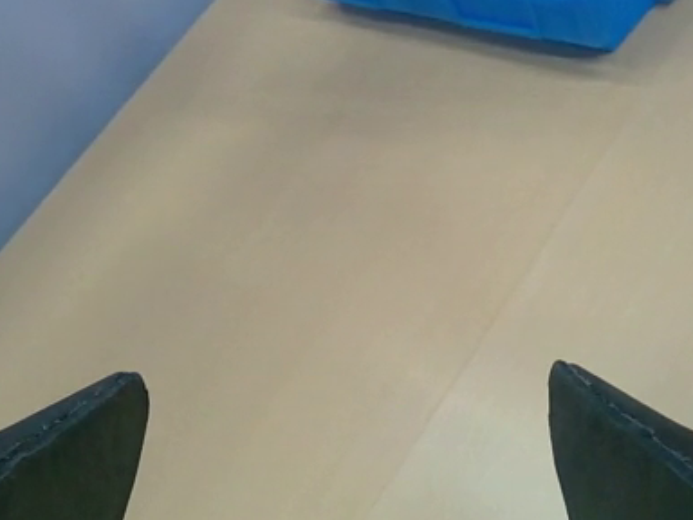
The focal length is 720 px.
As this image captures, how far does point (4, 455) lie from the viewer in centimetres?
9.7

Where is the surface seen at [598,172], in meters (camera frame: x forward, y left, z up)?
(0.360, -0.128, 0.044)

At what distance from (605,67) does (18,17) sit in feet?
1.78

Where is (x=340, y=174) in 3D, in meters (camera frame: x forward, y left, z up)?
(0.470, 0.004, 0.056)

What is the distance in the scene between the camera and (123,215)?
589 mm

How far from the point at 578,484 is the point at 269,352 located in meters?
0.29

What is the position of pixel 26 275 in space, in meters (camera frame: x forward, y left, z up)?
(0.617, 0.274, -0.014)

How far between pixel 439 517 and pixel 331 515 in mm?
55

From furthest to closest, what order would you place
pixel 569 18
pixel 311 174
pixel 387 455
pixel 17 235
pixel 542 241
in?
pixel 17 235 > pixel 311 174 > pixel 569 18 > pixel 542 241 > pixel 387 455

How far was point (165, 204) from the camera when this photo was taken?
56.4 centimetres

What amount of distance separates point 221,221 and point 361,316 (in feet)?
0.55

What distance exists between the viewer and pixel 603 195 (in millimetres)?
350

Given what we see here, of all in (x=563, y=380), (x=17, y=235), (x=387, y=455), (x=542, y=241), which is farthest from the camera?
(x=17, y=235)

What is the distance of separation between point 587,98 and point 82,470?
0.35 m

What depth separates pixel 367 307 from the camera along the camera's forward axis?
1.276ft

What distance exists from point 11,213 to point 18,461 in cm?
69.4

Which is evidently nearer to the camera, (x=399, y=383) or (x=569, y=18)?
(x=399, y=383)

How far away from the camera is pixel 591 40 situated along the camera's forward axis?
387 mm

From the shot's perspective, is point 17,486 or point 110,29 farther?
point 110,29

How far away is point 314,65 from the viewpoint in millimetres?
567

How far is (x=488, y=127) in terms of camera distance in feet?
1.39

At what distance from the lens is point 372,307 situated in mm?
387

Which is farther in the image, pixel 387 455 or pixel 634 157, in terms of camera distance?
pixel 634 157
